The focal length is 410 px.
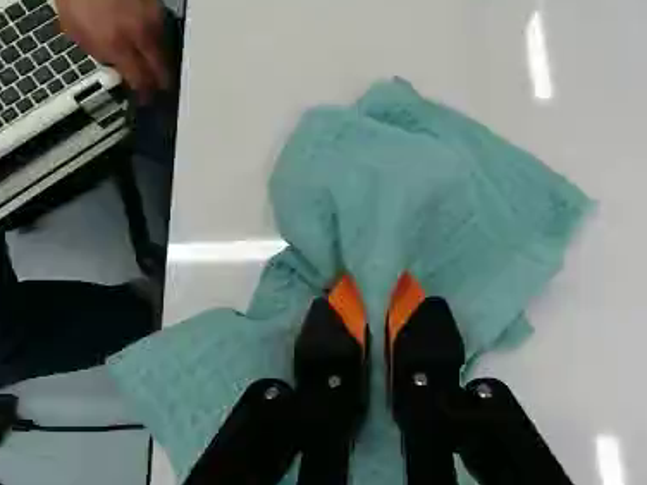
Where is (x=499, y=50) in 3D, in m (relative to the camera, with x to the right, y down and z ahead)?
(0.112, -0.122, 0.242)

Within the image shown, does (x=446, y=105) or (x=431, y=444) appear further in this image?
(x=446, y=105)

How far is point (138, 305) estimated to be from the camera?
2.825 feet

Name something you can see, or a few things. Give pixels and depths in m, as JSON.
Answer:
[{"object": "green towel", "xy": [408, 191], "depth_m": 0.167}]

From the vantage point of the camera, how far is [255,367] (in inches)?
8.14

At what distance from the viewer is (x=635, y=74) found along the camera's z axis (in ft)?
0.749

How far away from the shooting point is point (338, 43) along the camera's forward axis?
25.6cm

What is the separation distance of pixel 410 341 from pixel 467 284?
69 millimetres

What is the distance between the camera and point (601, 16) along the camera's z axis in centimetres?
23.9

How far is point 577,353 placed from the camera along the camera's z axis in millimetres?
202

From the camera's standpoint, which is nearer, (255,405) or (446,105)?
(255,405)

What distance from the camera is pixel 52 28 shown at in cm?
43.6

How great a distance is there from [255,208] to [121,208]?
0.973 meters

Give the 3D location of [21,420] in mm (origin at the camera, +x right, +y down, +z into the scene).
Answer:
(-668, 394, 1015)

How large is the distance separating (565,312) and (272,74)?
0.721ft

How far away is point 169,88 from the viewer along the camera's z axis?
1.389 ft

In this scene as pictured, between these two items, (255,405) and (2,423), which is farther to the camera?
(2,423)

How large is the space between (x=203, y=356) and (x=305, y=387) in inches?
3.84
